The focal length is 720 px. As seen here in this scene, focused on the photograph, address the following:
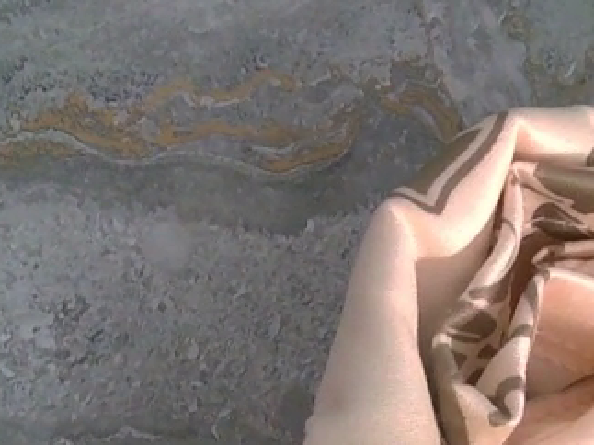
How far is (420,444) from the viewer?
7.4 centimetres

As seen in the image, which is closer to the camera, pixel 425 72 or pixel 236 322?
pixel 236 322

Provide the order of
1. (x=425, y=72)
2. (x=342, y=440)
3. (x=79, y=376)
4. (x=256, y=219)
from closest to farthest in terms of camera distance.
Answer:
(x=342, y=440)
(x=79, y=376)
(x=256, y=219)
(x=425, y=72)

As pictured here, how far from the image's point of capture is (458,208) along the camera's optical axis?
96 mm

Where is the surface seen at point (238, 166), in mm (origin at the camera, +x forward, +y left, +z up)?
(196, 15, 14)

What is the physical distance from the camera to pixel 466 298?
9.5 cm

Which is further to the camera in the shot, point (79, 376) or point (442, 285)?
point (79, 376)

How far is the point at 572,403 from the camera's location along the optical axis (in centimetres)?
10.6

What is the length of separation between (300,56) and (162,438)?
4.27 inches

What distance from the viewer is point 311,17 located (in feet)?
0.69

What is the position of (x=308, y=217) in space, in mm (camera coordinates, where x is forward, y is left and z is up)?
(202, -3, 1)

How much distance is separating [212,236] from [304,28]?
6.5cm

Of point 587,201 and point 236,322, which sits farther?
point 236,322

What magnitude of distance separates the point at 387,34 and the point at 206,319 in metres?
0.10

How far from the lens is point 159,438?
17.7 cm

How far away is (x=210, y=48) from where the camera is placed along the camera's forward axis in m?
0.20

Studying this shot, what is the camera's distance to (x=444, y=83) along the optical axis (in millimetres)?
229

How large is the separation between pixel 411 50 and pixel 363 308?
157 mm

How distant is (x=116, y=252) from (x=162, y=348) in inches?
0.99

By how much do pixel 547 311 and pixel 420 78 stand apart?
13.4 cm

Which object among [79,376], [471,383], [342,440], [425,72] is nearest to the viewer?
[342,440]

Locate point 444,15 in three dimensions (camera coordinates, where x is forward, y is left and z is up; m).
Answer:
(0.233, -0.047, 0.066)

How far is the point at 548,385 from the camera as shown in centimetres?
11.1
